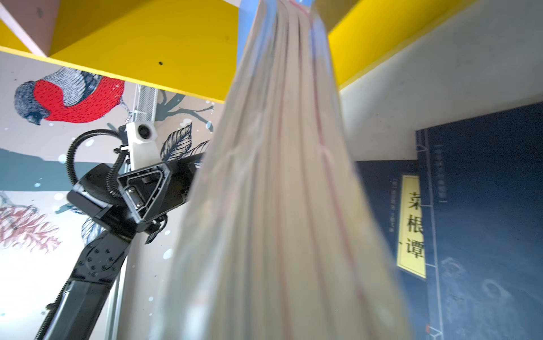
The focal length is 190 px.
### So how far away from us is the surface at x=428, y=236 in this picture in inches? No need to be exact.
7

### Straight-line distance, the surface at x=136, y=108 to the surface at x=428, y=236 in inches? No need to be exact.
31

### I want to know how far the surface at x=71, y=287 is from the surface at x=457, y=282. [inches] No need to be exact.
19

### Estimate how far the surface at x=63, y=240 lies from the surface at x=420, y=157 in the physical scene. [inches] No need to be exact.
34

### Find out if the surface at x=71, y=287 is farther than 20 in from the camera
no

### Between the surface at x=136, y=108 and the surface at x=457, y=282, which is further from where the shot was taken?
surface at x=136, y=108

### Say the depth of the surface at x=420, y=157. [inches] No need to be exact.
7

